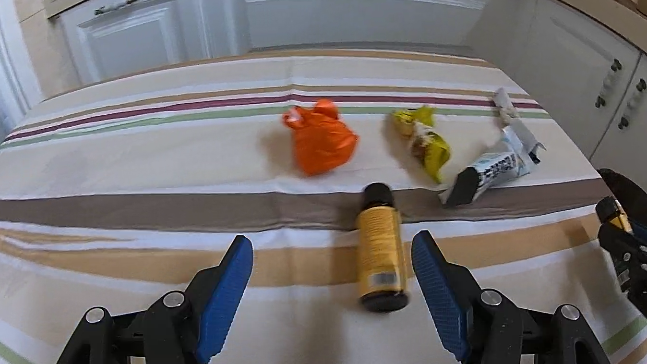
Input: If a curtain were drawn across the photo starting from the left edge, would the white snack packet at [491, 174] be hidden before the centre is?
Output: no
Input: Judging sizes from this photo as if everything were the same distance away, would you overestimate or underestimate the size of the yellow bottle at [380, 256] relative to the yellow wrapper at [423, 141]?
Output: overestimate
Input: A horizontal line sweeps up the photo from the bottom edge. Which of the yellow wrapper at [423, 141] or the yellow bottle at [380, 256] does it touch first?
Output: the yellow bottle
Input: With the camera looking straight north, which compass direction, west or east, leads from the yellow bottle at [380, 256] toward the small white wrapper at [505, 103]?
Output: east
